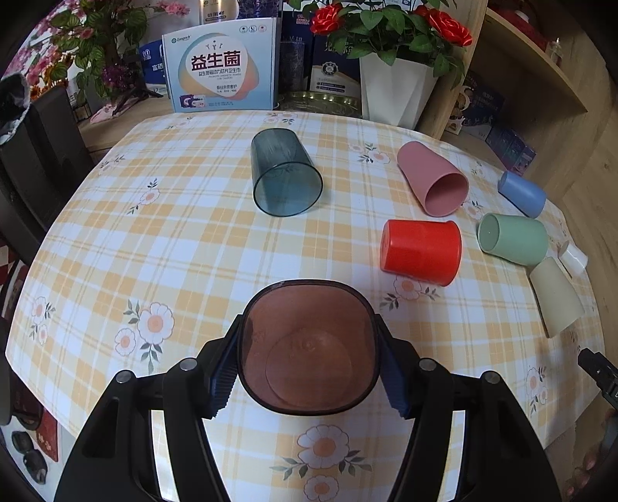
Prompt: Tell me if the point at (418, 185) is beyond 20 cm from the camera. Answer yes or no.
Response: Yes

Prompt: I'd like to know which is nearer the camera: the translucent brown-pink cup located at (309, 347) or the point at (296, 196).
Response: The translucent brown-pink cup located at (309, 347)

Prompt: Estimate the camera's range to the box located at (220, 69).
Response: 38.5 cm

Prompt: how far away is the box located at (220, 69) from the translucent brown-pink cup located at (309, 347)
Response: 57.8 cm

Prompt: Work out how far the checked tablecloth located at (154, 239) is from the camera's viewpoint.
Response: 22.3 cm

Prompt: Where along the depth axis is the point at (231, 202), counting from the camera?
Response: 26.0 cm

